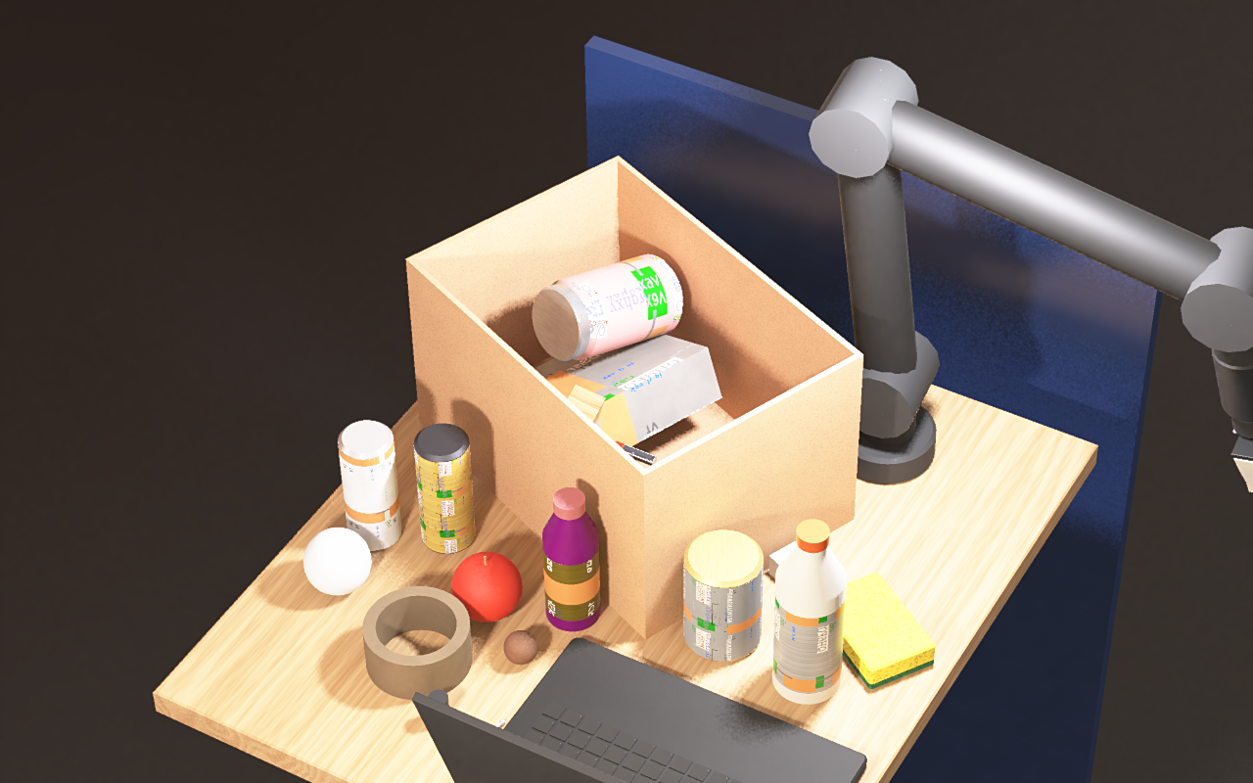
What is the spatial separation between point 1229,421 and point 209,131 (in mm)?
1704

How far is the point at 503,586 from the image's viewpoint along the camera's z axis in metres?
2.813

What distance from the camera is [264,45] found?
5.022 m

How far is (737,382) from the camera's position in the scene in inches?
118.40

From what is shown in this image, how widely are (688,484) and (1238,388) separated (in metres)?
0.508

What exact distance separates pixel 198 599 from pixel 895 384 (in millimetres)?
1496

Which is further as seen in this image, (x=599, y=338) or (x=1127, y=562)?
(x=1127, y=562)

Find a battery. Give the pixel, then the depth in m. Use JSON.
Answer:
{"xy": [638, 454], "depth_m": 2.901}

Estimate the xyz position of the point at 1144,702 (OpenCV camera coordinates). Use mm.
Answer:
(685, 411, 3938)

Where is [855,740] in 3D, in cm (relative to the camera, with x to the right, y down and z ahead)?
(21.0, 32.1, 273.8)

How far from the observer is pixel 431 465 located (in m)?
2.831

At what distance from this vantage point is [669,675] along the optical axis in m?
2.783

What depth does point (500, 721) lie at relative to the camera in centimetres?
275.3

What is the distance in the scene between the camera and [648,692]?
2.768 meters

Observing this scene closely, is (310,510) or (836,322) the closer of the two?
(836,322)

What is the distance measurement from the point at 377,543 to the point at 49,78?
2274 millimetres

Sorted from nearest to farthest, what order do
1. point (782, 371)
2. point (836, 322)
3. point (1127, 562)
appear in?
point (782, 371) < point (836, 322) < point (1127, 562)

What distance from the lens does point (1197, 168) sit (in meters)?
4.751
